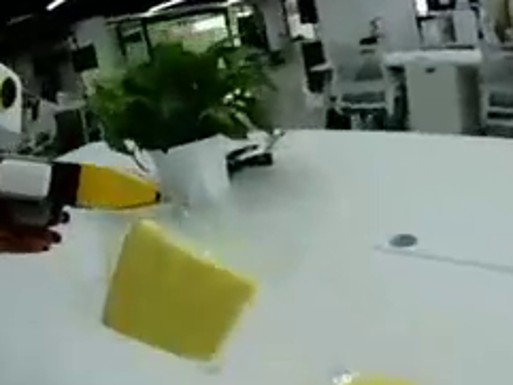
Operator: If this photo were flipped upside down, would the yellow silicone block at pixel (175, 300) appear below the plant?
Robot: no
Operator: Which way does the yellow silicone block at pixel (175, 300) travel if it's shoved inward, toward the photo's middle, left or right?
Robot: right
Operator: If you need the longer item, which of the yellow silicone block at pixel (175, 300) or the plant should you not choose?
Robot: the yellow silicone block
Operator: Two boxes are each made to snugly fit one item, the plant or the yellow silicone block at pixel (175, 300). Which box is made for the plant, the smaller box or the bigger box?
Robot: the bigger box
